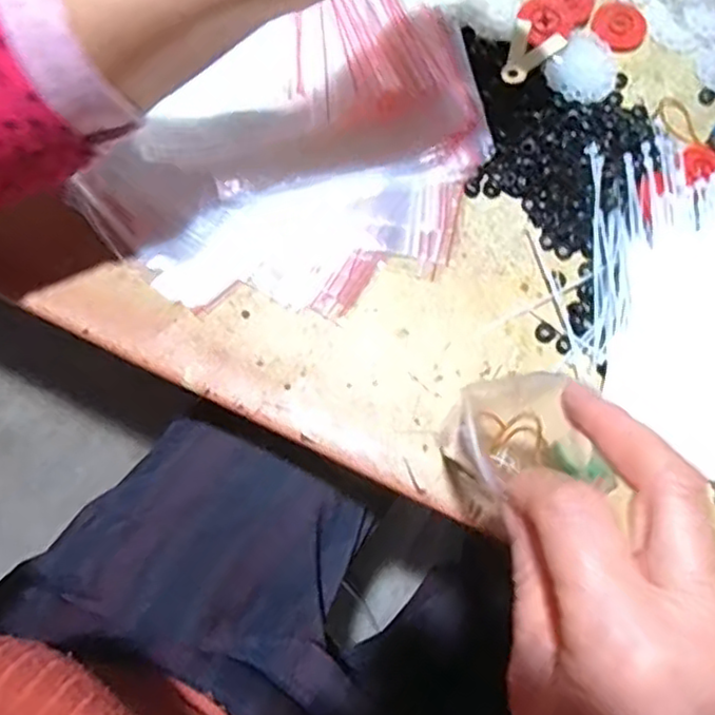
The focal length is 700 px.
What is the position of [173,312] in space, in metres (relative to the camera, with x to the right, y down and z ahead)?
(-0.093, -0.024, 0.364)

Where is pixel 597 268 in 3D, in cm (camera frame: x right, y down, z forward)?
(12.7, -4.8, 36.3)

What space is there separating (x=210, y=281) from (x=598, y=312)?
0.664 feet

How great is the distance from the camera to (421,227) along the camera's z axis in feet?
1.231

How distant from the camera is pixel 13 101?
0.255 metres

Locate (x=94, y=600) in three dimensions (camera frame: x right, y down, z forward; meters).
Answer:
(-0.150, 0.139, 0.427)

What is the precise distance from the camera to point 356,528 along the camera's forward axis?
1.605 feet

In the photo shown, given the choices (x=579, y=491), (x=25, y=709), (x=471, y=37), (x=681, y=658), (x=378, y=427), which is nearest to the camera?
(x=681, y=658)

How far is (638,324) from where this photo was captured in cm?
35.6

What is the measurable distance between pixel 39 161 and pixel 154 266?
0.307 ft

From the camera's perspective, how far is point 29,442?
1.060m

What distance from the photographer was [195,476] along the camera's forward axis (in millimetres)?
442

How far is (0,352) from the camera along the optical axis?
1050 mm

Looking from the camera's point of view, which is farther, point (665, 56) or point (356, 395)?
point (665, 56)

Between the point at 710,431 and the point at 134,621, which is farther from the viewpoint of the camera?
the point at 134,621

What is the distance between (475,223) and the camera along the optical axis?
1.246 ft

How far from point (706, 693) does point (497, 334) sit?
0.209m

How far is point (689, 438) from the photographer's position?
35.1cm

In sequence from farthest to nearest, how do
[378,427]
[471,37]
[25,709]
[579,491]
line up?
[471,37]
[378,427]
[25,709]
[579,491]

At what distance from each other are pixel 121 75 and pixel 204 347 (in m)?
0.139

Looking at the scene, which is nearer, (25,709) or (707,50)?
(25,709)

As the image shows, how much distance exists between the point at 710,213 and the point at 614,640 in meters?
0.260

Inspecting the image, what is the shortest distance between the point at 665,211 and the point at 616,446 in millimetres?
193
